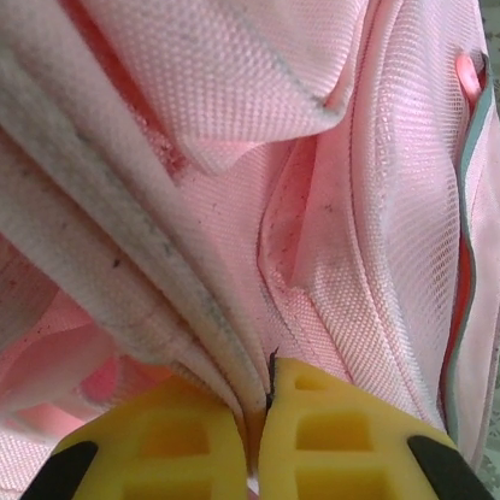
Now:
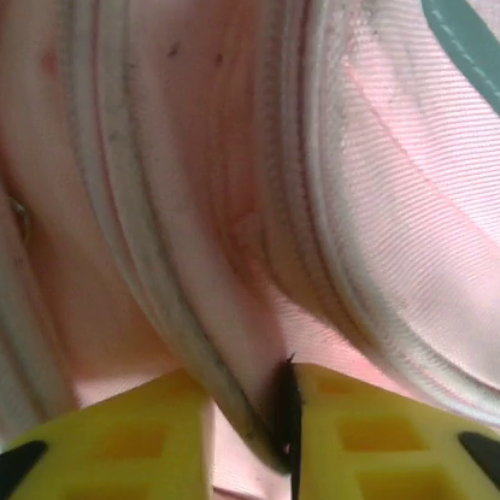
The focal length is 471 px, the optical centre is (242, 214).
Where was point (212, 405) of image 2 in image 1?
on the gripper
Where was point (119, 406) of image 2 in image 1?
on the gripper
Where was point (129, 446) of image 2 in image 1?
on the gripper
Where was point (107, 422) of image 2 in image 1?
on the gripper
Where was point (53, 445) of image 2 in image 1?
on the gripper
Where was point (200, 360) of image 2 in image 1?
moved
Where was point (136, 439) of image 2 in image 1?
on the gripper
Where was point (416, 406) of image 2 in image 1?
on the gripper
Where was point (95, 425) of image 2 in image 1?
on the gripper
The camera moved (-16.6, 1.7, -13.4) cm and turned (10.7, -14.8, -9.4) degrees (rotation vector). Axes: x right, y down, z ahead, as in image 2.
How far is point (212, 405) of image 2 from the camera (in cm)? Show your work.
Match in image 1: it moves with the camera, so can't triangulate
Depth by eye ≈ 8.0 cm
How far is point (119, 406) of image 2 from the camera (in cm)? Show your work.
Match in image 1: it moves with the camera, so can't triangulate
Depth by eye ≈ 7.3 cm
